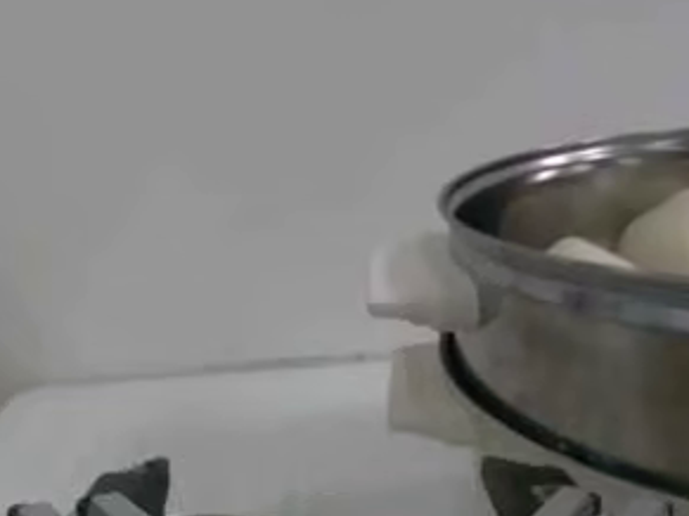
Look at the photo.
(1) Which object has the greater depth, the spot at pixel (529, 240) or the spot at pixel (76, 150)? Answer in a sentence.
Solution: The spot at pixel (76, 150) lies farther out.
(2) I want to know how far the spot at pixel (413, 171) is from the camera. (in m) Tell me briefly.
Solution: Roughly 0.694m from the viewpoint.
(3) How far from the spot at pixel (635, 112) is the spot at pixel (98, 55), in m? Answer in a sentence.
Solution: It's about 0.456m.
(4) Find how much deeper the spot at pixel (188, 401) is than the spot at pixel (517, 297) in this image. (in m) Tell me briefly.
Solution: About 0.402m further away.
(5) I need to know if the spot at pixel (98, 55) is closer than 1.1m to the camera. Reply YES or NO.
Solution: YES
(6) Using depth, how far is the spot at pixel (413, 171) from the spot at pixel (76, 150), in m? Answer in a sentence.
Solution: I get 0.300m.
